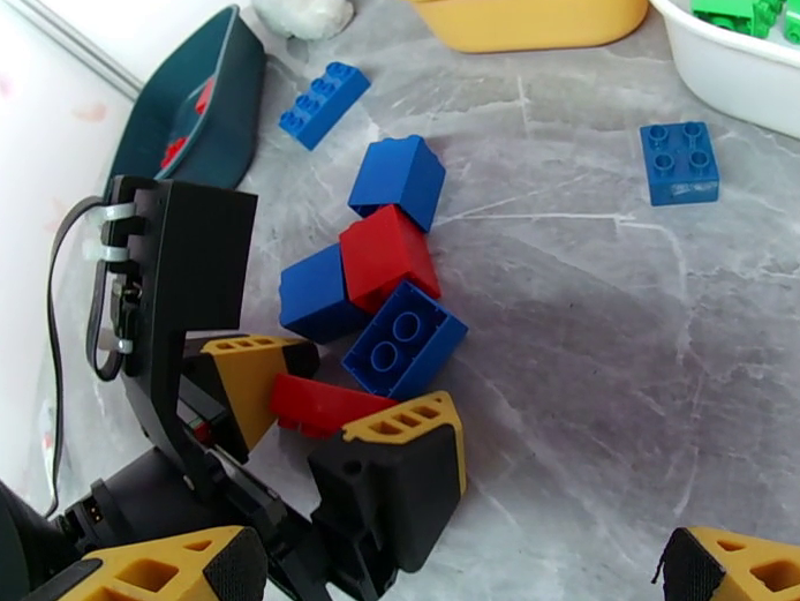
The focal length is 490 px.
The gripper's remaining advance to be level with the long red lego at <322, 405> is 10 centimeters.
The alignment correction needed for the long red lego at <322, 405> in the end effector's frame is 6 centimeters to the left and 4 centimeters down.
